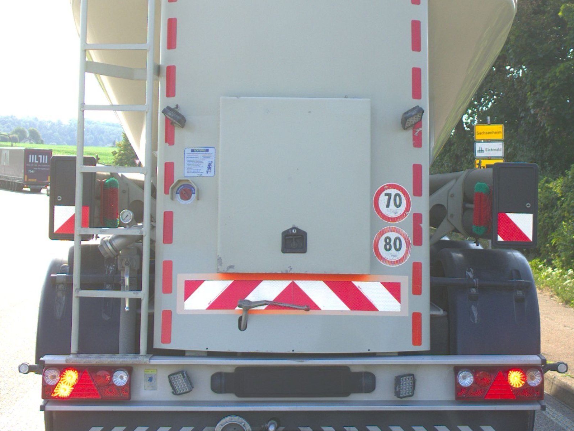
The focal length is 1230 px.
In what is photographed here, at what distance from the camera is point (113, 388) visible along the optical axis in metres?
5.90

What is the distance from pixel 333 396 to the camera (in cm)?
587

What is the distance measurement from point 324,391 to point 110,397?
39.9 inches

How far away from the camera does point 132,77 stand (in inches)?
269

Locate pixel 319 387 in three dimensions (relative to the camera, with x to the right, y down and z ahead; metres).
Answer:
(0.15, 0.82, 5.92)

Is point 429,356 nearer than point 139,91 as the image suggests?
Yes

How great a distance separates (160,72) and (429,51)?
147 cm

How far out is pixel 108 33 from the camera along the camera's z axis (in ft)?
21.2

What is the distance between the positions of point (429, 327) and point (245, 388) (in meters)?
0.94

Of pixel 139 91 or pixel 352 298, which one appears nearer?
pixel 352 298

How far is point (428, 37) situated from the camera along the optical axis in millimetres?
6103

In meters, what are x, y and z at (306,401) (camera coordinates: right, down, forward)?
(0.09, 0.88, 5.88)

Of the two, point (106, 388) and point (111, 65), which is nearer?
point (106, 388)

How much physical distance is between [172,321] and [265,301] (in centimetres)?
47

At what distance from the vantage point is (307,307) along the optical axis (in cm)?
582

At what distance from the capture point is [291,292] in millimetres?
5864

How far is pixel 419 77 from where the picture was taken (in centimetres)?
607

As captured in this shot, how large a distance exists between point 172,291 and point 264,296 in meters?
0.45

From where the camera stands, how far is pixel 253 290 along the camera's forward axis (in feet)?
19.2

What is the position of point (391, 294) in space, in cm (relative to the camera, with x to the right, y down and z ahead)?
(50, 38, 591)

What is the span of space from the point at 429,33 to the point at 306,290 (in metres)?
1.42
